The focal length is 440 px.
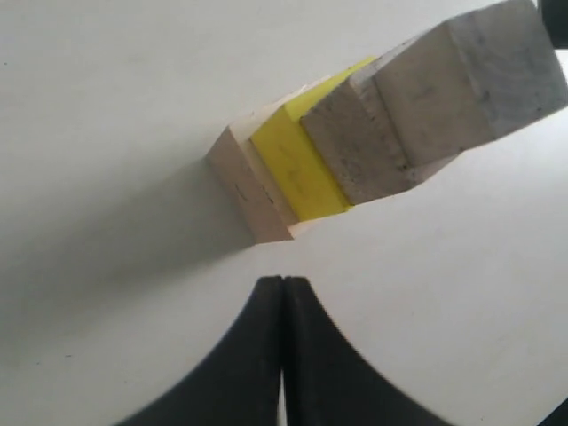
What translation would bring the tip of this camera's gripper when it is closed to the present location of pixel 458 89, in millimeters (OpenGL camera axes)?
(51, 63, -13)

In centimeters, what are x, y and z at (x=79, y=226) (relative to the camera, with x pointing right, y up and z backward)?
(-13.7, -2.3, -29.7)

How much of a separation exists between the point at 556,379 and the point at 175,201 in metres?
0.385

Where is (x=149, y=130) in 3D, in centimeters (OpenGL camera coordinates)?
(-9.8, 4.7, -32.2)

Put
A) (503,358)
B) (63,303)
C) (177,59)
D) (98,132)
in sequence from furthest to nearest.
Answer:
1. (503,358)
2. (177,59)
3. (98,132)
4. (63,303)

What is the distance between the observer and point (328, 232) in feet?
1.171

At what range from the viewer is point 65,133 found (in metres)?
0.303

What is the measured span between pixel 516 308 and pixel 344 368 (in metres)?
0.398

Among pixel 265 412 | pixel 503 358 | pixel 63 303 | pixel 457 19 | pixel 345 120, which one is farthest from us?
pixel 503 358

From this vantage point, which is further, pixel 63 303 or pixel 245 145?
pixel 63 303

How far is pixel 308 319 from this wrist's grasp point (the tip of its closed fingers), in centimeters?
2.8

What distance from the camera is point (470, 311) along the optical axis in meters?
0.390

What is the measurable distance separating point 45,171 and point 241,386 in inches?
10.93

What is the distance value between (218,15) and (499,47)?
268 millimetres

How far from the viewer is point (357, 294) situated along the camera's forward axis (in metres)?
0.357

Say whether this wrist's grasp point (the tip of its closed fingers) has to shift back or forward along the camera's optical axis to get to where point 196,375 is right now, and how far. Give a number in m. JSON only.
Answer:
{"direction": "back", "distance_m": 0.048}

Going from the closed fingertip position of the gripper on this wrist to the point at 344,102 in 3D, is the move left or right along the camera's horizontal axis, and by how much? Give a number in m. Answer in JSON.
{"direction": "right", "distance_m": 0.023}

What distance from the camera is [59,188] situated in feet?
0.975

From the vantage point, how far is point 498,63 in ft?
0.437

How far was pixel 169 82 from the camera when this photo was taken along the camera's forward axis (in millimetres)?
333

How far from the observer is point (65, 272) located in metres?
0.290

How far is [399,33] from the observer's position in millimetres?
410

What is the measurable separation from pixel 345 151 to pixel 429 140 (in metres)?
0.044

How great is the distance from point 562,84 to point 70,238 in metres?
0.285

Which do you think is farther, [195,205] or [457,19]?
[195,205]

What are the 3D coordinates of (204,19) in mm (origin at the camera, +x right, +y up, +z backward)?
(-62, 138, -349)
